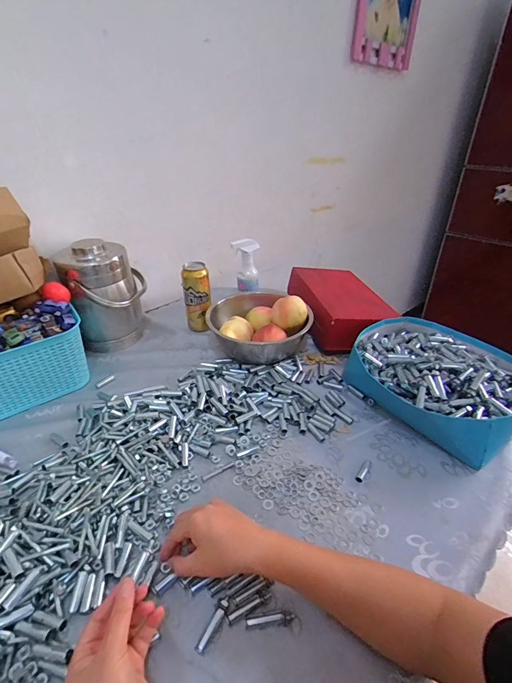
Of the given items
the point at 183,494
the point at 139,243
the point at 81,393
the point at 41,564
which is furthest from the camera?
the point at 139,243

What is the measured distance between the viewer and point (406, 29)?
1206mm

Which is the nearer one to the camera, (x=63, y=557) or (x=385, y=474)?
(x=63, y=557)

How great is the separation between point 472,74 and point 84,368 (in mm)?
2034

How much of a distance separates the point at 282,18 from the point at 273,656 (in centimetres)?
140.0

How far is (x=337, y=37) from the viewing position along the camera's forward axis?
107.8 cm

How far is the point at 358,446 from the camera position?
584mm

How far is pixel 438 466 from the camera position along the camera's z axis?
21.79 inches

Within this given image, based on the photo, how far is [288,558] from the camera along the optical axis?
0.365m

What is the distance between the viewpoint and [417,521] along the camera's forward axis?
18.86 inches

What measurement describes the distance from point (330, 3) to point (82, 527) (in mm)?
1417

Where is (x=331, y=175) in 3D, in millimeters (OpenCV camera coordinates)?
(289, -637, 1327)

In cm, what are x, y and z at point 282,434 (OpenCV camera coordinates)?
(4.7, 16.2, 60.4)

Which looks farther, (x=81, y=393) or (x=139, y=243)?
(x=139, y=243)

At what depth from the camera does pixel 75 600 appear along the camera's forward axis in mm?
393

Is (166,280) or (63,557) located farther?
(166,280)

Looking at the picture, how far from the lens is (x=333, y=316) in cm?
75.1

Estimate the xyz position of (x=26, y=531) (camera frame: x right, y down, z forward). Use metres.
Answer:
(-0.287, 0.238, 0.432)

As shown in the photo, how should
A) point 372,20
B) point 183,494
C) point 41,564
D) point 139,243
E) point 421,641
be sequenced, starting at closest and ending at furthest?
point 421,641
point 41,564
point 183,494
point 139,243
point 372,20

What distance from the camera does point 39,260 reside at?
2.337 feet

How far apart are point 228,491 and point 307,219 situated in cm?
113.5

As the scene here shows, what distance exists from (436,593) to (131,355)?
698 millimetres

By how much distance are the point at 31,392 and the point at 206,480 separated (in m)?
0.385
